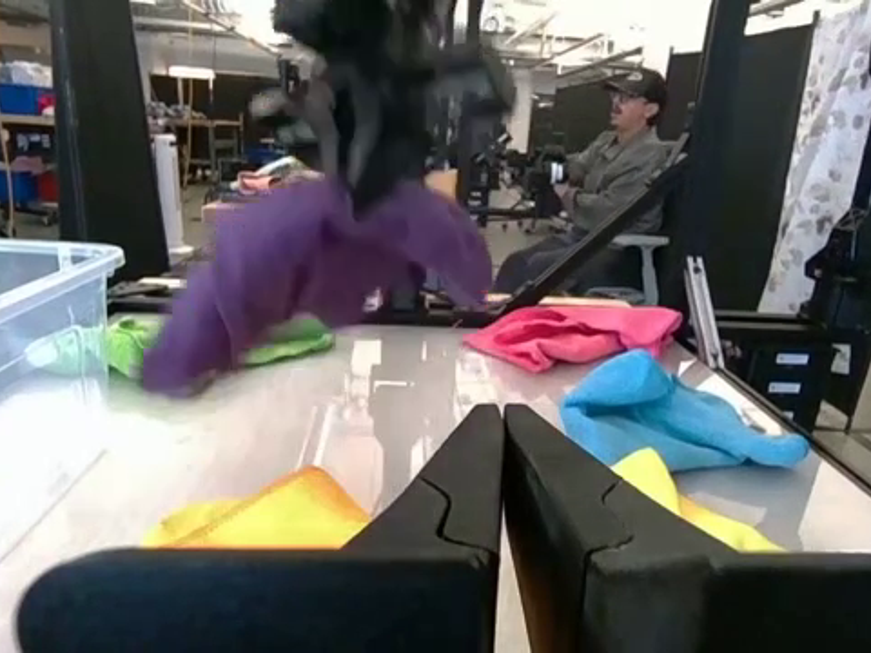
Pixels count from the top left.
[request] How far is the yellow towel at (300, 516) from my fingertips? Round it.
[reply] 9 inches
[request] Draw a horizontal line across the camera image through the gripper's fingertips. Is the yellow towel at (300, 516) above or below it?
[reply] below
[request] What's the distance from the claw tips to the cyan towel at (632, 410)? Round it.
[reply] 16 inches
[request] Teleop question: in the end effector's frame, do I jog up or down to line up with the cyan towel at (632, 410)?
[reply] down
